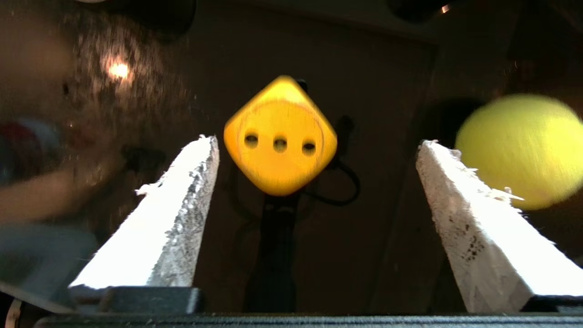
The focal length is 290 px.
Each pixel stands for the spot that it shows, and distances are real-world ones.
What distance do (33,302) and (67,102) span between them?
6.10 inches

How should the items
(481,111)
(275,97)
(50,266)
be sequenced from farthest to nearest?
1. (50,266)
2. (481,111)
3. (275,97)

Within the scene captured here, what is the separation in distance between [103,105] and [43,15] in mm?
66

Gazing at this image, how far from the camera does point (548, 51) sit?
0.667 feet

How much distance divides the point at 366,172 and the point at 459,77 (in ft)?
0.309

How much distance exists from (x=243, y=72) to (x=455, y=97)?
152 millimetres

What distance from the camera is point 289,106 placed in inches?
6.23

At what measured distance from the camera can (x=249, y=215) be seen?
8.61 inches

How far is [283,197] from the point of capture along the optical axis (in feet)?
0.715

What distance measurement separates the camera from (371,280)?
0.756 ft

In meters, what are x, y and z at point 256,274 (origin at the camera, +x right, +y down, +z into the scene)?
(-0.027, 0.084, 0.227)

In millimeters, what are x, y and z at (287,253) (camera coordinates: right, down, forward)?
(-3, 67, 225)

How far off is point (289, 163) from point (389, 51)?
0.367 ft

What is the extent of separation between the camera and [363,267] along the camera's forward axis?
0.749 feet

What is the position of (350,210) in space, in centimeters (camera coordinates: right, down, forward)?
(4.4, 3.3, 22.1)

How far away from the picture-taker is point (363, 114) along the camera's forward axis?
209mm

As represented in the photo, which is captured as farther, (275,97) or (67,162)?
(67,162)

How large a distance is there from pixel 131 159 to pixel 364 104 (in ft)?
0.561

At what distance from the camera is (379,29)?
0.200 metres

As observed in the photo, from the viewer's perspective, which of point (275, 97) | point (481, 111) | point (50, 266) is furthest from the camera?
point (50, 266)

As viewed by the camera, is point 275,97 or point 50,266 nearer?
point 275,97

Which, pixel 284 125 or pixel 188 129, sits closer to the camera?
pixel 284 125

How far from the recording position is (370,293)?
233 millimetres
